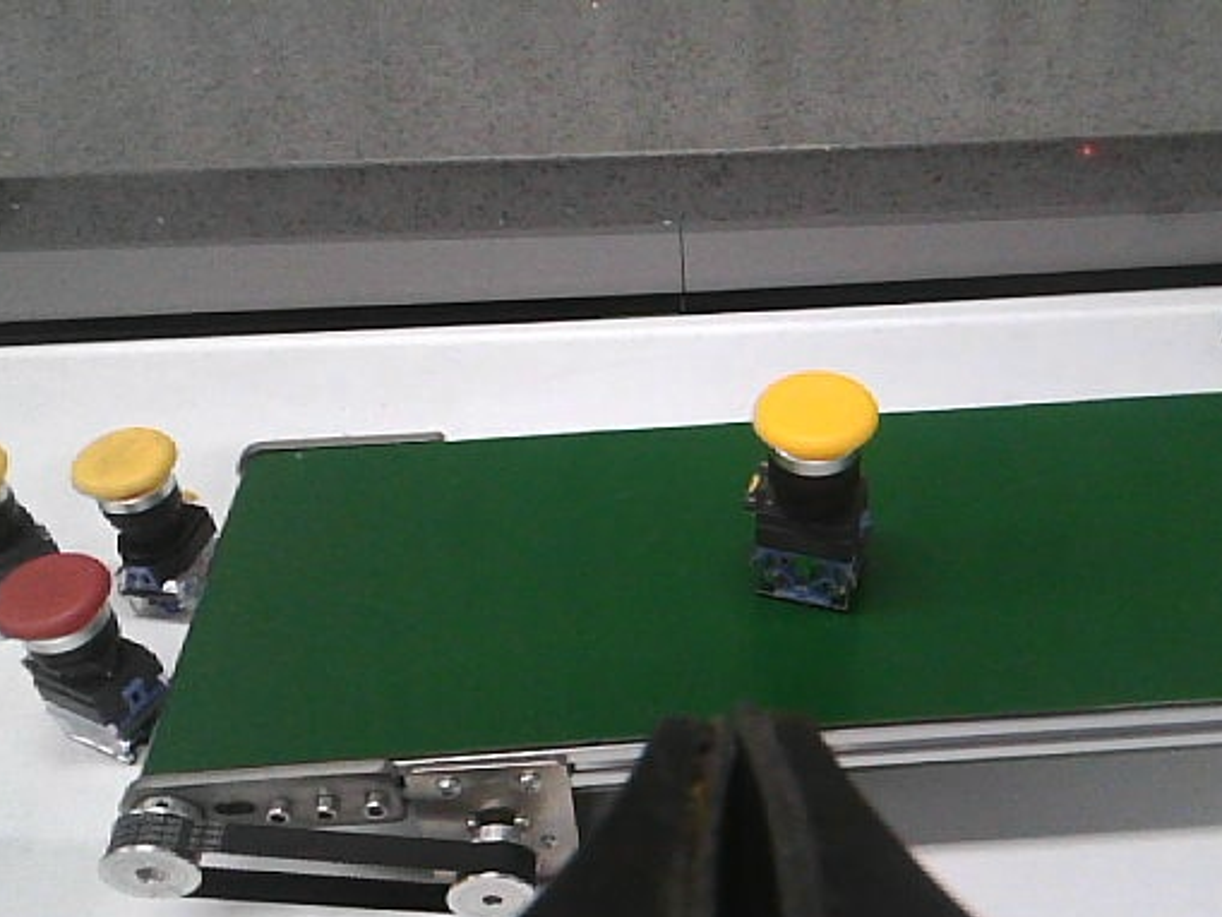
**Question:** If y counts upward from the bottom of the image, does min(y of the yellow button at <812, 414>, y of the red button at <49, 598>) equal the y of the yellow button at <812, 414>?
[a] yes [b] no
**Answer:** [b]

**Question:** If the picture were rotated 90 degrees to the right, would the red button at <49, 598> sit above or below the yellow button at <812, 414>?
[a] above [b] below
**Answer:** [a]

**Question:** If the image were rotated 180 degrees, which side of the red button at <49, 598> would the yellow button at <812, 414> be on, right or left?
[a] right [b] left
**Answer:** [b]

